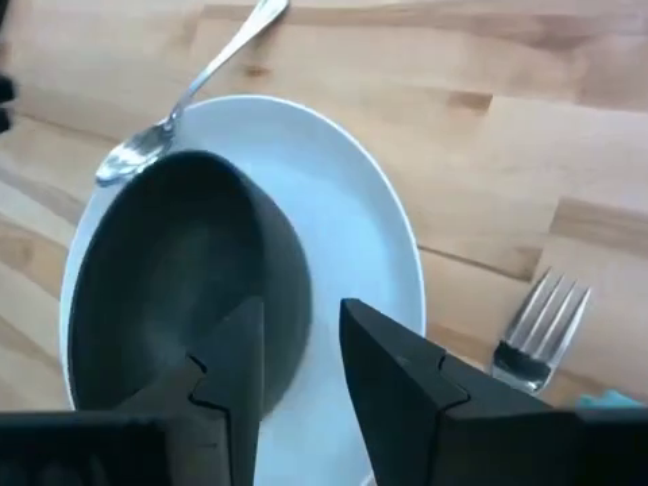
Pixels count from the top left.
- fingertip offset to the fork (cm; count right and up and forward as positive): [11.2, -5.1, 7.9]
